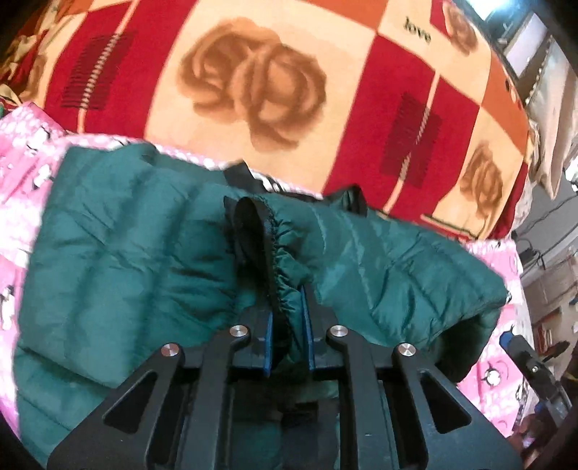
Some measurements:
more distant: the point at (360, 320) or the point at (277, 183) = point at (277, 183)
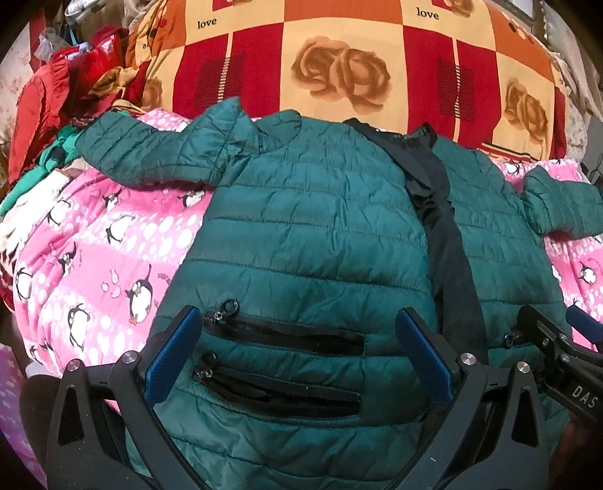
more distant: the point at (319, 265) or the point at (351, 368) = point at (319, 265)
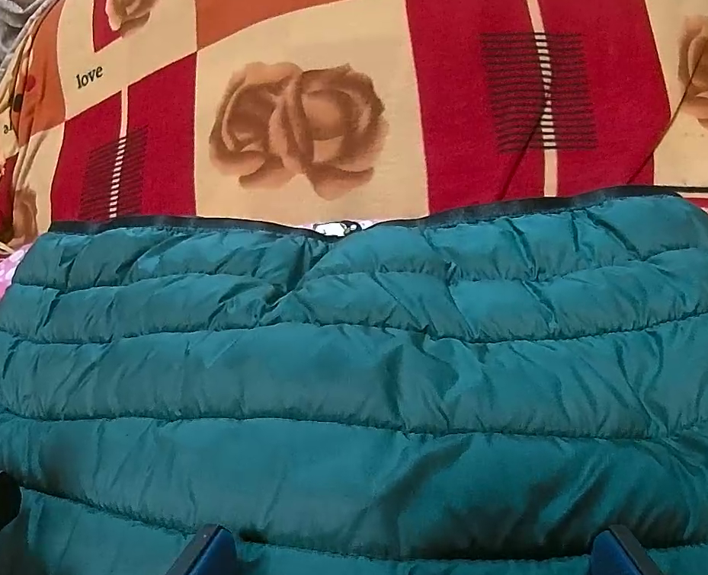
more distant: the point at (422, 528) or the point at (67, 81) = point at (67, 81)
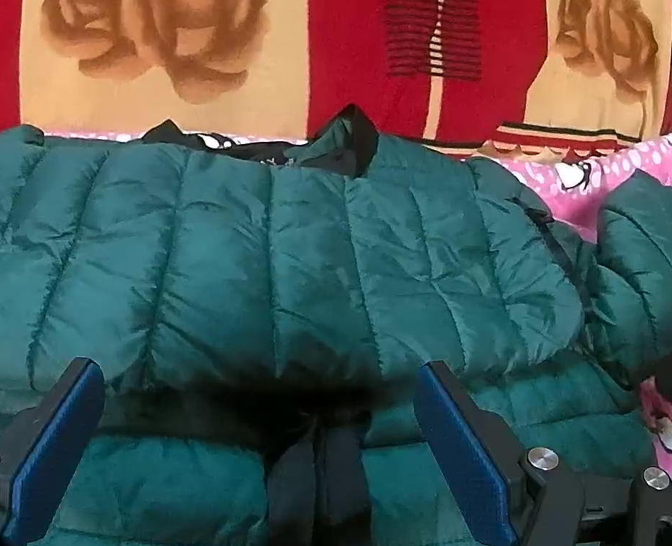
more distant: the point at (615, 296) or the point at (68, 14) = point at (68, 14)
